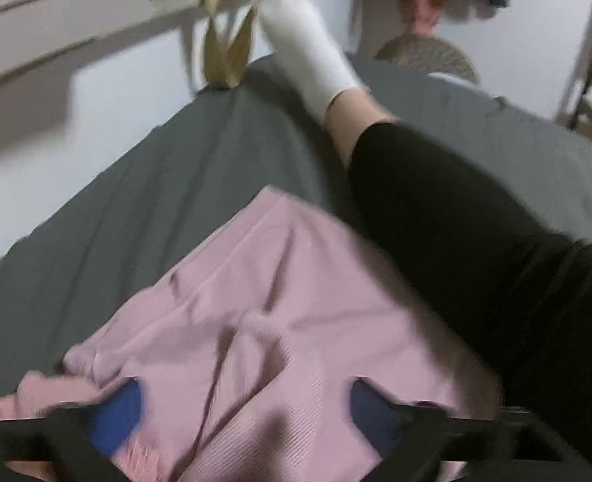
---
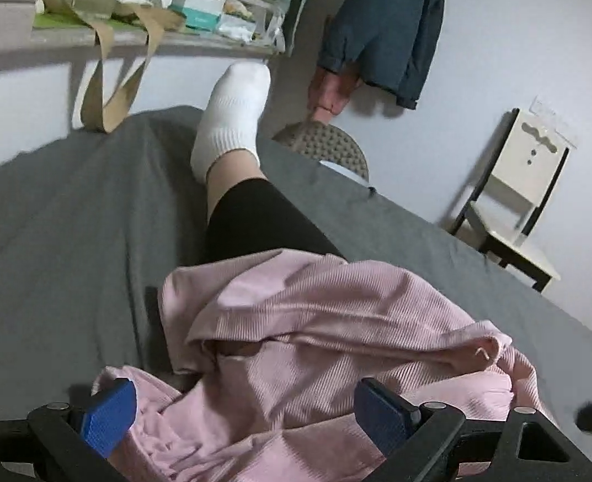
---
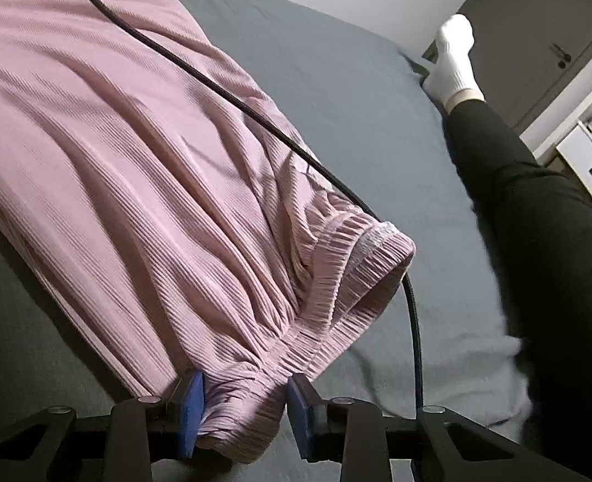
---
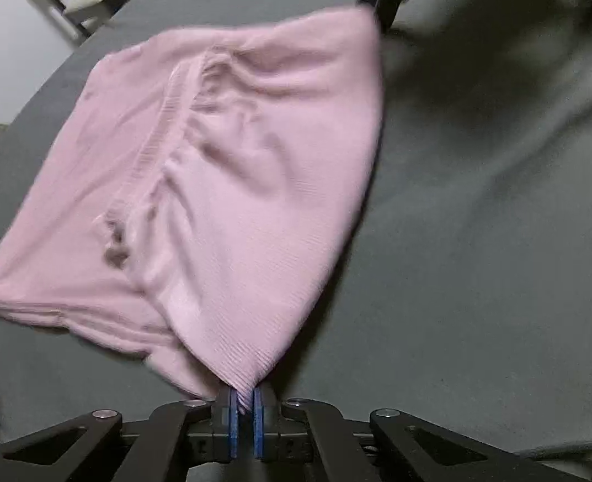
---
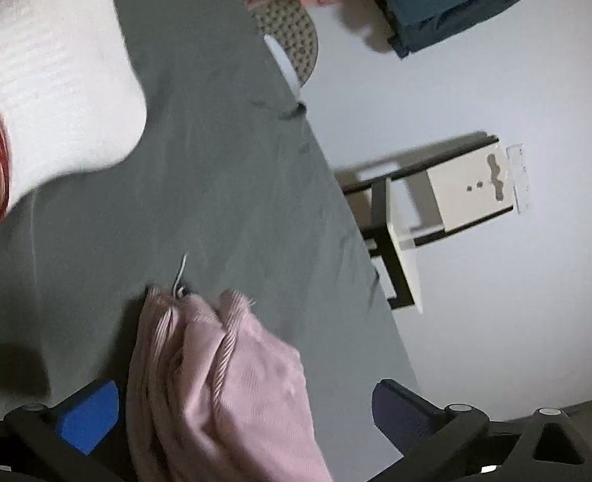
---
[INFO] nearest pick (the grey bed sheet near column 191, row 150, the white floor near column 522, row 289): The grey bed sheet.
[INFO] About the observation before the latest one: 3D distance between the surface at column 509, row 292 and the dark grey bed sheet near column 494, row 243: 2.4 cm.
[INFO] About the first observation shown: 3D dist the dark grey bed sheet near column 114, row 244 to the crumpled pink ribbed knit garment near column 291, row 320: 15.6 cm.
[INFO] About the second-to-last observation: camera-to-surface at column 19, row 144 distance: 43.8 cm.
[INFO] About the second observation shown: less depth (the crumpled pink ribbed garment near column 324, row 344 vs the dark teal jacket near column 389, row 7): The crumpled pink ribbed garment.
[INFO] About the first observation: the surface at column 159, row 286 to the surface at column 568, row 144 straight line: 76.1 cm.
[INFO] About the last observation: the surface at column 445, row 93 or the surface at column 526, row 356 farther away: The surface at column 526, row 356.
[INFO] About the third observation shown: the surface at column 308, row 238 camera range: 21.6 cm.
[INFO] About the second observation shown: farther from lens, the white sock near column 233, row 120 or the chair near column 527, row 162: The chair.
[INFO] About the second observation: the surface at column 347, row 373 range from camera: 23.1 cm.
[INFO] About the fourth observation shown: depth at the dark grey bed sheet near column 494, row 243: 17.4 cm.
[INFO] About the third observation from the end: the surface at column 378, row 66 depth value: 66.6 cm.
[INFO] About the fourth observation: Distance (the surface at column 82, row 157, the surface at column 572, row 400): 37.2 cm.
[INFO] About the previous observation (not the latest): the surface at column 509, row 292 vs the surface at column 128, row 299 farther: The surface at column 128, row 299.
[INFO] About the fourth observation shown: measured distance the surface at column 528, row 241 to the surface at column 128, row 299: 20.8 cm.
